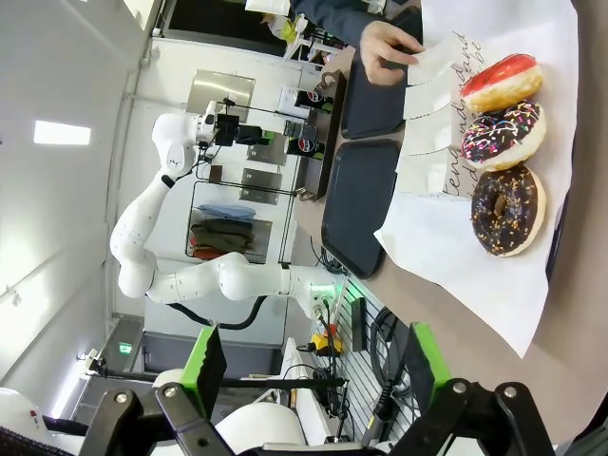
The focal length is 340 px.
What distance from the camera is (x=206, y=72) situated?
142.40 inches

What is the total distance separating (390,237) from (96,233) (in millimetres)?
3814

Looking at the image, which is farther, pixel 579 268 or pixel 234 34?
pixel 234 34

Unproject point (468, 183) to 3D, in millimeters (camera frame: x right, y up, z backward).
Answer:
(187, 58, -359)

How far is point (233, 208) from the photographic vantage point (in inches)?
154.90

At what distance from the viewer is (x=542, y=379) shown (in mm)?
246

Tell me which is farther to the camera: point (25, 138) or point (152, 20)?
point (152, 20)

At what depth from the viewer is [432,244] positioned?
16.71 inches

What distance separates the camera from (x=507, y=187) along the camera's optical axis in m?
0.276

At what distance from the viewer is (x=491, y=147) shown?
268 millimetres

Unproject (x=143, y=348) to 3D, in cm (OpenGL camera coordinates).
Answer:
(-205.2, -144.8, -390.0)

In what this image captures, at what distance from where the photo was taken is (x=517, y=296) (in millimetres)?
276

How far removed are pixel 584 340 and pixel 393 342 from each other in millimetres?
571

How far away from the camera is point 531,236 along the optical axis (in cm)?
25.4

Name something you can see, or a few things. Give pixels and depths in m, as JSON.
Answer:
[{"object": "donuts", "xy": [503, 133], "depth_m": 0.260}]

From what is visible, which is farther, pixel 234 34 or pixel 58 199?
pixel 234 34

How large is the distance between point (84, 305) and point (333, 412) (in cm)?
337.8

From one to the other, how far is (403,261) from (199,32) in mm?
4115
